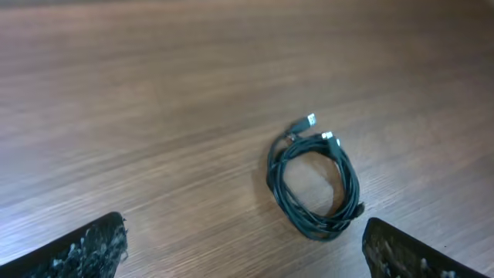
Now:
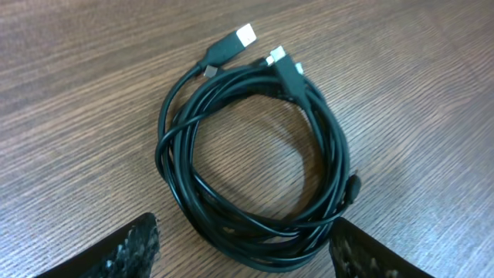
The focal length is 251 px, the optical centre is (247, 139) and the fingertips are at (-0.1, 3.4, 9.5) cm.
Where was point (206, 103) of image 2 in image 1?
[292, 152]
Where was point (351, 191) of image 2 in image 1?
[358, 210]
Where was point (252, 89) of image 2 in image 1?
[313, 149]
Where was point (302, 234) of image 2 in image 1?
[330, 226]
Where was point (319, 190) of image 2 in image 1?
[341, 206]
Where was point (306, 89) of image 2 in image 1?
[341, 154]
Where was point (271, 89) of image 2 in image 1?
[323, 151]
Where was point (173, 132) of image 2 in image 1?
[277, 164]
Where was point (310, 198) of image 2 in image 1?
[337, 209]
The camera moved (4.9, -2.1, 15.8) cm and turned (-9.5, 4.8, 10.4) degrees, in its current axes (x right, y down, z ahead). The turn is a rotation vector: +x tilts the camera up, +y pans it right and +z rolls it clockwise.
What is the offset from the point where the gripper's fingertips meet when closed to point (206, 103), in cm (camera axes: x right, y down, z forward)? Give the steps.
In image 1: (292, 152)
Lens distortion: small
Without the rotation = (292, 152) rotated by (9.5, -4.8, -10.4) degrees = (269, 104)
Parallax in x = 269 - 206 = 63 px
Pixels from centre = 269 - 247 = 22 px
Depth = (focal length * move right - pixels from centre * move ahead) / parallax = (251 * 4.9 - 22 * 15.8) / 63 = (1229.9 - 347.6) / 63 = 882.3 / 63 = 14.0 cm
Right of the camera = (x - centre x) * depth / focal length = (206 - 247) * 14.0 / 251 = -2.3 cm
Down from the camera = (y - centre y) * depth / focal length = (103 - 139) * 14.0 / 251 = -2.0 cm
Offset = (right, down, depth) - fingertips = (-2.3, -2.0, 14.0) - (-0.1, 3.4, 9.5) = (-2.2, -5.4, 4.5) cm
Between the fingers? no
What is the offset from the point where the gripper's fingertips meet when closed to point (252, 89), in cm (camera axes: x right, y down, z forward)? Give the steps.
In image 1: (313, 149)
Lens distortion: small
Without the rotation = (313, 149) rotated by (9.5, -4.8, -10.4) degrees = (289, 97)
Parallax in x = 289 - 252 = 37 px
Pixels from centre = 289 - 247 = 42 px
Depth = (focal length * move right - pixels from centre * move ahead) / parallax = (251 * 4.9 - 42 * 15.8) / 37 = (1229.9 - 663.6) / 37 = 566.3 / 37 = 15.3 cm
Right of the camera = (x - centre x) * depth / focal length = (252 - 247) * 15.3 / 251 = 0.3 cm
Down from the camera = (y - centre y) * depth / focal length = (89 - 139) * 15.3 / 251 = -3.0 cm
Offset = (right, down, depth) - fingertips = (0.3, -3.0, 15.3) - (-0.1, 3.4, 9.5) = (0.4, -6.4, 5.8) cm
Between the fingers? no
